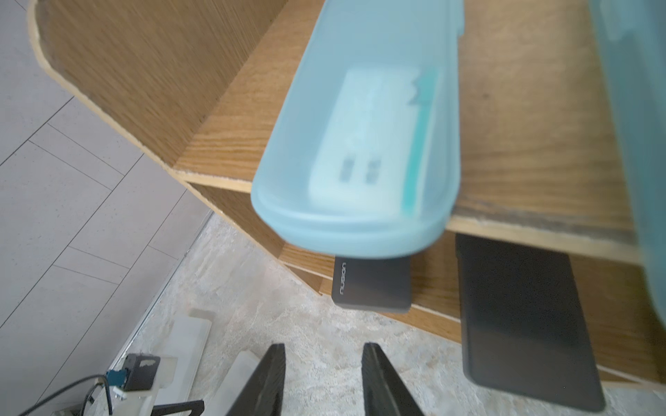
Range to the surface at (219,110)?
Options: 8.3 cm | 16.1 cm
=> 16.1 cm
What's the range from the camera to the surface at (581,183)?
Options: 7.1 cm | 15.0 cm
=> 7.1 cm
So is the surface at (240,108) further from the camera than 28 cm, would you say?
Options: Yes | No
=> No
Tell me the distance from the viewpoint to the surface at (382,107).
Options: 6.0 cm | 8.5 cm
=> 8.5 cm
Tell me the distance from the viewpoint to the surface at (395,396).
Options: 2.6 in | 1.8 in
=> 2.6 in
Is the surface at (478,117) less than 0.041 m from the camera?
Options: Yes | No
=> No
